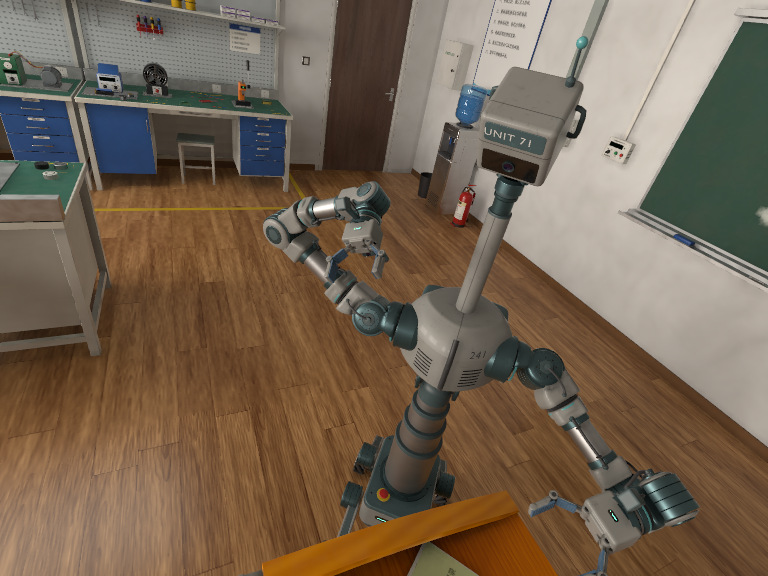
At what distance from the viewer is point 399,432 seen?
1379 millimetres

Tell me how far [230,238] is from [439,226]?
219.4 cm

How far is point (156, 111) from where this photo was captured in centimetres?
364.2

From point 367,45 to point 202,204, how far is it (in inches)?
104.70

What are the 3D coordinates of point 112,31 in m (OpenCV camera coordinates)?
(-2.498, -2.360, 3.733)

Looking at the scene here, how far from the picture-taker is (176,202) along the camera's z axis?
3.875 meters

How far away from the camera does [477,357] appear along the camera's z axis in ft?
3.309

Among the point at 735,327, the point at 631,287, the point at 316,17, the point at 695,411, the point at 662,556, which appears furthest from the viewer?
the point at 316,17

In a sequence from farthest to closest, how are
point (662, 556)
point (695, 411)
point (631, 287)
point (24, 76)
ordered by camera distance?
point (24, 76) > point (631, 287) > point (695, 411) > point (662, 556)

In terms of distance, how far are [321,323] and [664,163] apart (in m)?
2.596

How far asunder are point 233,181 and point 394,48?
97.65 inches

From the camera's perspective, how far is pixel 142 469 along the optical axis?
1.763 m

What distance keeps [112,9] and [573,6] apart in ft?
13.161

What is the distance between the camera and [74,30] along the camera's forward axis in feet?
11.977

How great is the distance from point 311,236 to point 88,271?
6.407ft

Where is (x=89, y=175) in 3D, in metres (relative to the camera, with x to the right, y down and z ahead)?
(-2.695, -1.029, 3.713)

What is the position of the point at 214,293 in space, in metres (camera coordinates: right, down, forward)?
(-1.188, 0.039, 2.844)

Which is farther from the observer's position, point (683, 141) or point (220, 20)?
point (220, 20)

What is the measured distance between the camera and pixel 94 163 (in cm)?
366.8

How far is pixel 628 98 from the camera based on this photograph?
2988 mm

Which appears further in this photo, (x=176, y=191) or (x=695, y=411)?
(x=176, y=191)

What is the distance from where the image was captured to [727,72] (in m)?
2.423
